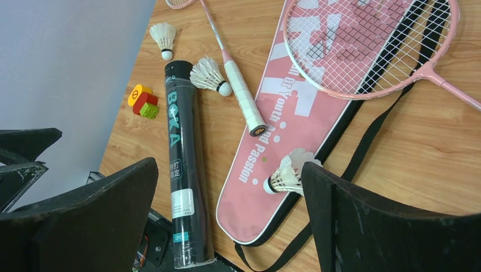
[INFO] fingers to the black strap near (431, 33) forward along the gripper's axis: 211 mm.
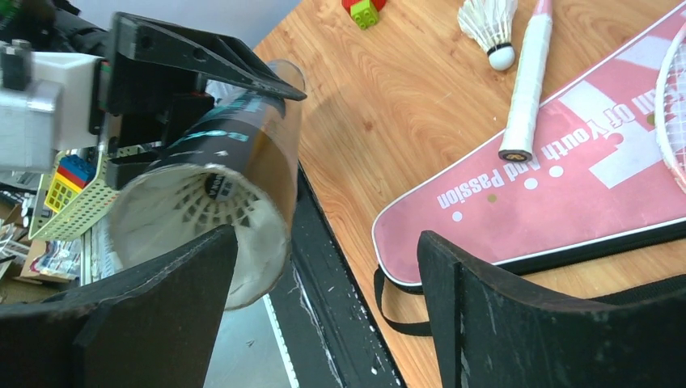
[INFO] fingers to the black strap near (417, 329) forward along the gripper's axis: 36 mm.
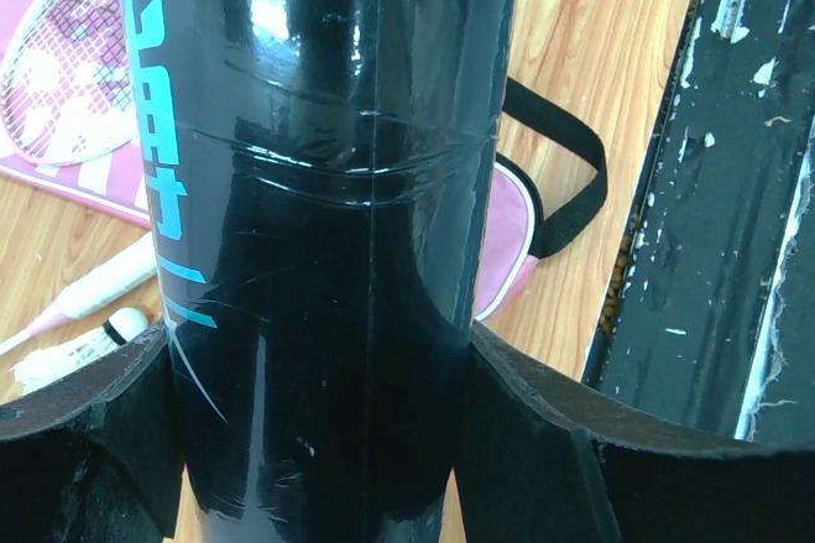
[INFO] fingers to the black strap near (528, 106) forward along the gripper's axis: 185 mm.
